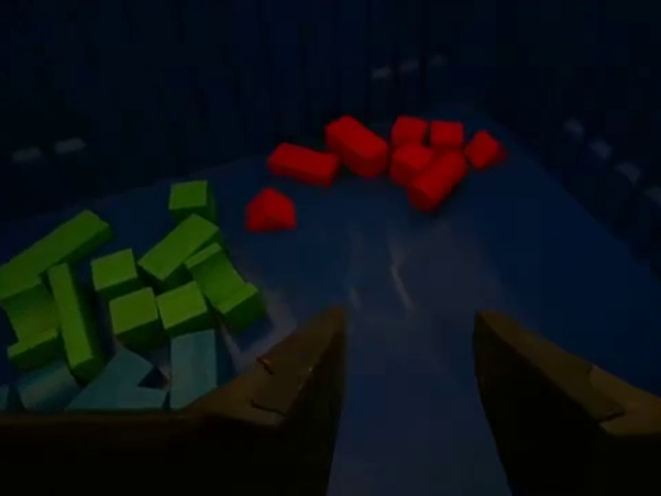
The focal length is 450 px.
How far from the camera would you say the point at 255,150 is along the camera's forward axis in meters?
0.453

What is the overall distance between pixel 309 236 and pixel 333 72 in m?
0.160

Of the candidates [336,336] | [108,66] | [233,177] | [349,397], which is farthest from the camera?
[233,177]

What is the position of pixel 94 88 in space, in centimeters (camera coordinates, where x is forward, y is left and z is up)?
(35.7, 18.3, 12.4)

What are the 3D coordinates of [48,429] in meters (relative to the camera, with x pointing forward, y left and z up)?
(0.037, 0.022, -0.014)

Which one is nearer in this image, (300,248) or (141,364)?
(141,364)

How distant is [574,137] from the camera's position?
1.233 ft

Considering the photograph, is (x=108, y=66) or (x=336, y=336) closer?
(x=336, y=336)

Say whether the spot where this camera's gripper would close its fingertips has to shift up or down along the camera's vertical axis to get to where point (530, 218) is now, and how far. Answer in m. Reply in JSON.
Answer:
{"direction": "up", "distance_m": 0.045}

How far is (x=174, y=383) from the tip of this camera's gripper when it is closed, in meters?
0.218

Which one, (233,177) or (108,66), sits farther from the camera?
(233,177)

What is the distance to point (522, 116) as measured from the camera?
0.429 m

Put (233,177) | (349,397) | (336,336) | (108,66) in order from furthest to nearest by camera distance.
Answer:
(233,177)
(108,66)
(349,397)
(336,336)

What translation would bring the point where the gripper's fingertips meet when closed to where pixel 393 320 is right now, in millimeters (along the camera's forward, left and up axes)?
(226, -30, -36)

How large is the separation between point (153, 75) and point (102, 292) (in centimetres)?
17.5

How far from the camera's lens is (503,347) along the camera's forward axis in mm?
84

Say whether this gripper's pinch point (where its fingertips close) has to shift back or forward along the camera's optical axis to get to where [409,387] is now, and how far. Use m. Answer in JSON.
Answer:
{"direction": "forward", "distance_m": 0.191}

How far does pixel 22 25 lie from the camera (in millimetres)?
314

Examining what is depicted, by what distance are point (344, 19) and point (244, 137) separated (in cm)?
14.2

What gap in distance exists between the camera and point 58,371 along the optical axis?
0.971 feet

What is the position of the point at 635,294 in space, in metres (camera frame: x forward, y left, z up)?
(0.329, -0.238, -0.036)

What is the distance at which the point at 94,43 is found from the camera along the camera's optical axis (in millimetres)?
335

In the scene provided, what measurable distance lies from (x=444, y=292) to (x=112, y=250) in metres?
0.279

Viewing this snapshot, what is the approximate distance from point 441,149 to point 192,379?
0.301 metres

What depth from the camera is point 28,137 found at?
368mm

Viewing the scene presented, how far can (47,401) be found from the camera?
28.7 centimetres

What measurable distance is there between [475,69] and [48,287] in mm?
444
